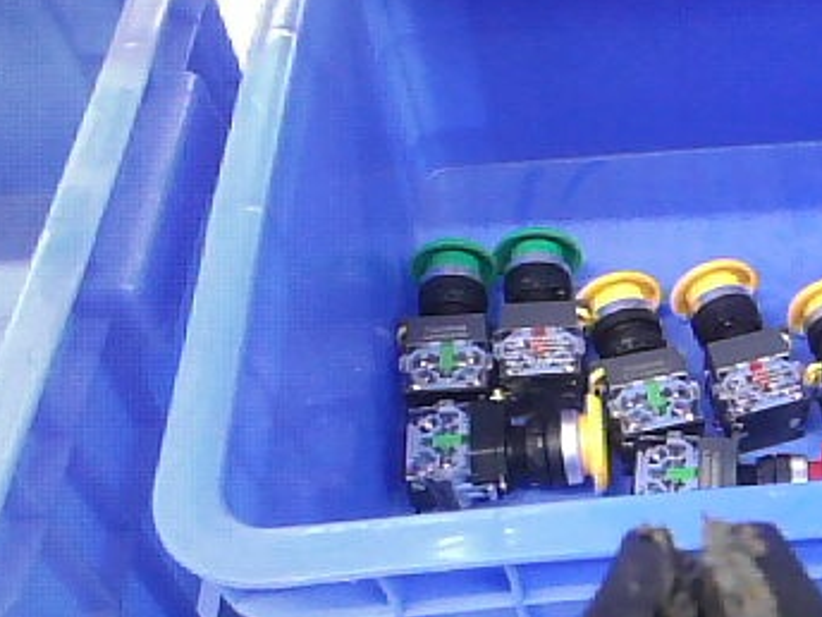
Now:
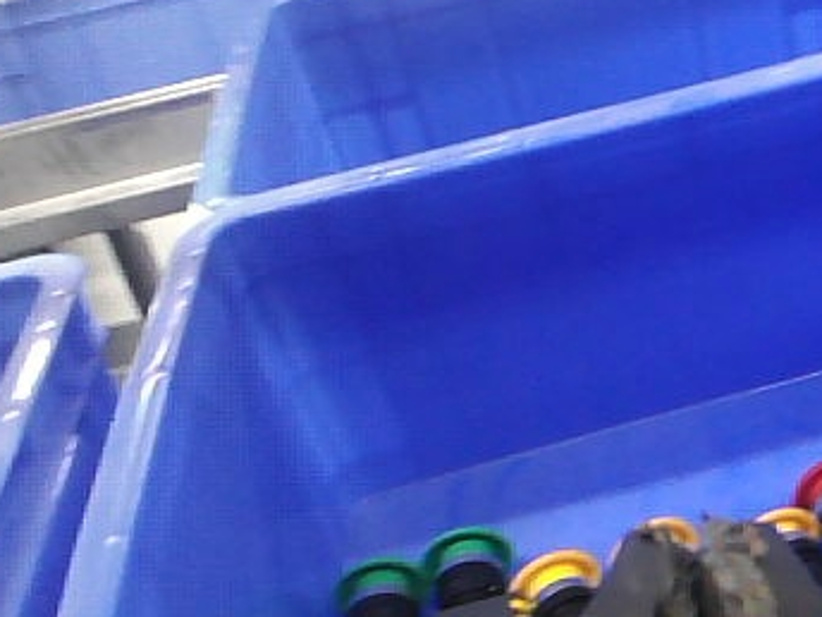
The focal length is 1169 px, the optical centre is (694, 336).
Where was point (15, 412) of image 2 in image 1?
[138, 41]
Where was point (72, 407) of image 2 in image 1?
[186, 40]
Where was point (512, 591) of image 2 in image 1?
[578, 300]
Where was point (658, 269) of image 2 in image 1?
[773, 3]
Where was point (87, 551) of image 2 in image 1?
[222, 212]
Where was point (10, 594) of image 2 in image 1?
[138, 230]
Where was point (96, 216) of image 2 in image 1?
out of view
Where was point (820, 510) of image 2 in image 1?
out of view
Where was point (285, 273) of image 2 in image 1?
out of view
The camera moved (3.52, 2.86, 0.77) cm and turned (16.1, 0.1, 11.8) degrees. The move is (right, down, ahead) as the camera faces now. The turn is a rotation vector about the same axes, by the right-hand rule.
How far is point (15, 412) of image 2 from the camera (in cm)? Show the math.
Match in image 1: (138, 41)
Lens distortion: small
With the camera's turn undone = (138, 41) rotated by (-16.1, -0.1, -11.8) degrees = (131, 490)
Disparity in x = 131 - 15 = 116 px
Pixels from centre = 131 - 694 = -563 px
Depth = (focal length * move right - pixels from centre * move ahead) / disparity = (1169 * 3.52 - (-563) * 0.77) / 116 = (4114.88 - (-433.51)) / 116 = 4548.39 / 116 = 39.2 cm
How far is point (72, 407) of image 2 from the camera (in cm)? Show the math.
Match in image 1: (186, 40)
Lens distortion: small
With the camera's turn undone = (186, 40) rotated by (-16.1, -0.1, -11.8) degrees = (177, 480)
Disparity in x = 177 - 72 = 105 px
Pixels from centre = 177 - 694 = -517 px
Depth = (focal length * move right - pixels from centre * move ahead) / disparity = (1169 * 3.52 - (-517) * 0.77) / 105 = (4114.88 - (-398.09)) / 105 = 4512.97 / 105 = 43.0 cm
